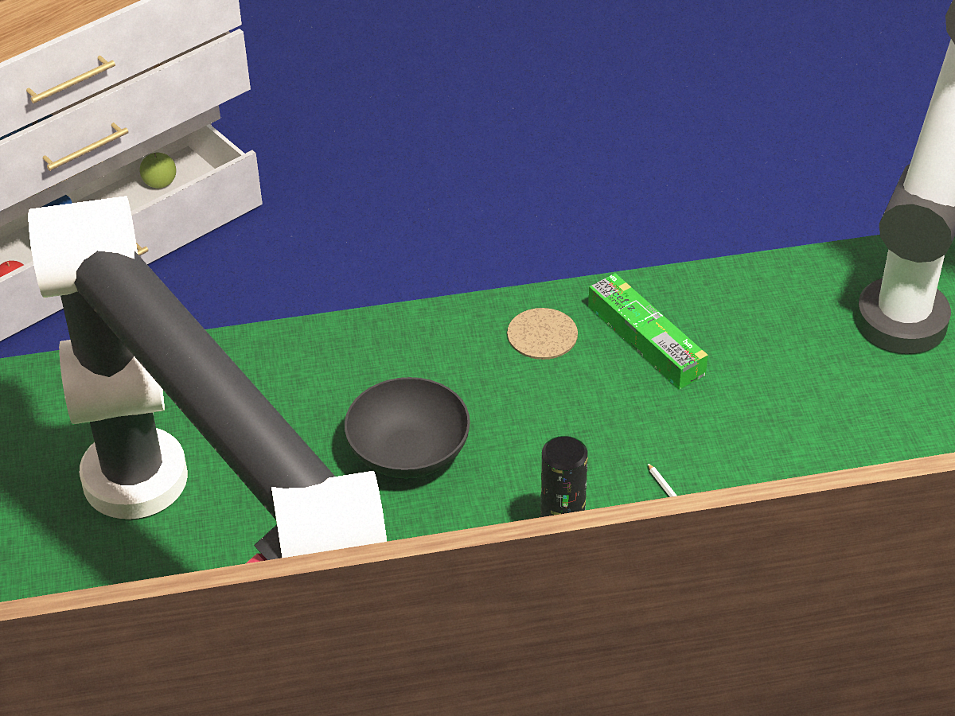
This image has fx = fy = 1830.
<question>I'm trying to figure out if the coaster at pixel (542,333) or the can at pixel (563,476) is closer to the camera. Which?</question>
<answer>the can</answer>
<question>What depth would a depth sensor at the camera report for the box at pixel (648,331), in metres?</question>
<answer>roughly 2.37 m</answer>
<question>What's nearer the camera in this picture, the surface at (914,282) or the surface at (250,138)?</question>
<answer>the surface at (914,282)</answer>
<question>How far is the bowl at pixel (407,426) from me, looking through this camera, in metres?</question>
<answer>roughly 2.31 m</answer>
<question>Depth reading at the surface at (535,346), in metres?</question>
<answer>roughly 2.40 m</answer>
<question>How far is the can at pixel (563,476) away from the box at pixel (648,331), in metres?</question>
<answer>roughly 0.35 m</answer>
<question>The surface at (250,138) from the bowl at pixel (407,426), distance, in metres?</question>
<answer>roughly 1.64 m</answer>
<question>The surface at (325,336) vs the surface at (79,414), which is nearer the lens?</question>
<answer>the surface at (79,414)</answer>
